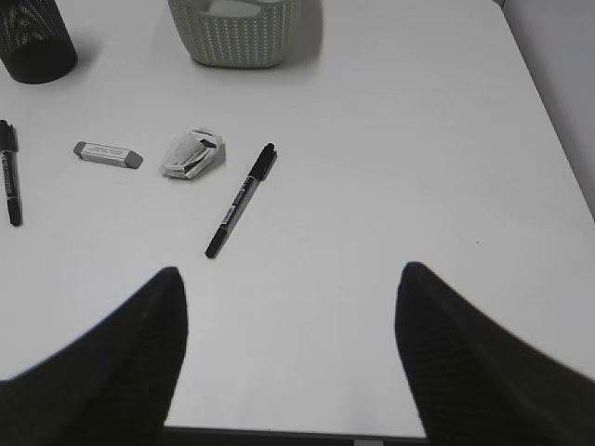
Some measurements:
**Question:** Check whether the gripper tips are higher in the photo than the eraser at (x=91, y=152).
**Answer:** no

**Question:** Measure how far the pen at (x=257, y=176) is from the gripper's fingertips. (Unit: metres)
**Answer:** 0.324 m

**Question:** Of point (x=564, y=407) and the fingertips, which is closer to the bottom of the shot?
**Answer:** point (x=564, y=407)

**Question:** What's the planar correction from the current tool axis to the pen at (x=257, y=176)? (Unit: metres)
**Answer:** 0.031 m to the left and 0.082 m down

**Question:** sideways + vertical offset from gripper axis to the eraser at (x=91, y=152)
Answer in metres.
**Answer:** 0.193 m to the left and 0.065 m down

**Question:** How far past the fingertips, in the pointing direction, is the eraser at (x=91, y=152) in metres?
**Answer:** 0.336 m

